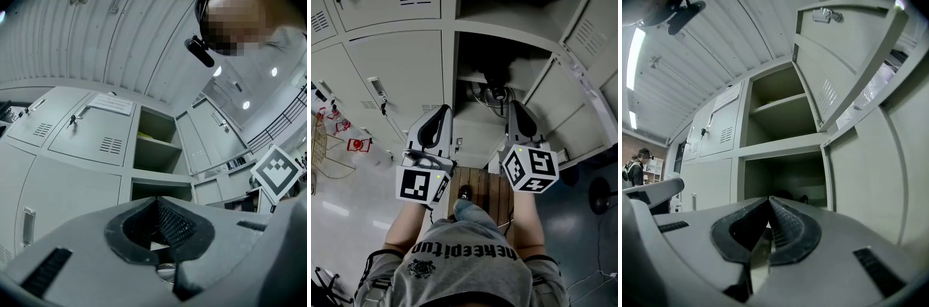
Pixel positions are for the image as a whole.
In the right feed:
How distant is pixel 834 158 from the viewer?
17.6 centimetres

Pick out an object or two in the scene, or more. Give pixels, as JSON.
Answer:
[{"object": "person", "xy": [636, 171]}]

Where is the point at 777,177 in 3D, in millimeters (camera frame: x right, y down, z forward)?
(15, 160, 600)

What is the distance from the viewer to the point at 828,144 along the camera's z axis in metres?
0.174

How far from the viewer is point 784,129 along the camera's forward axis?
1.724 ft

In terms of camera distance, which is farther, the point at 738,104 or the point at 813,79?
the point at 738,104

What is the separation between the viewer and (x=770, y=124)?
0.482m

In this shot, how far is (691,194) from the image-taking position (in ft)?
1.061

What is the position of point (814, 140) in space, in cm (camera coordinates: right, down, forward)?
(9.3, -3.1, 20.9)

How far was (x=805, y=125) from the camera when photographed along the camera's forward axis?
0.500 meters

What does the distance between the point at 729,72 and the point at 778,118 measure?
1.574m

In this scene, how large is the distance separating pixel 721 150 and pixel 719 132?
101mm

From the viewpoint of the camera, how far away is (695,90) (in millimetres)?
1208

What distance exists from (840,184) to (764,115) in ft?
1.304

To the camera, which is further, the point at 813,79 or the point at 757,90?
the point at 757,90

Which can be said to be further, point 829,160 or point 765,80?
point 765,80

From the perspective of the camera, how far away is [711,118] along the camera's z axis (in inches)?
17.11

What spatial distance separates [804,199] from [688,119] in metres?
3.213
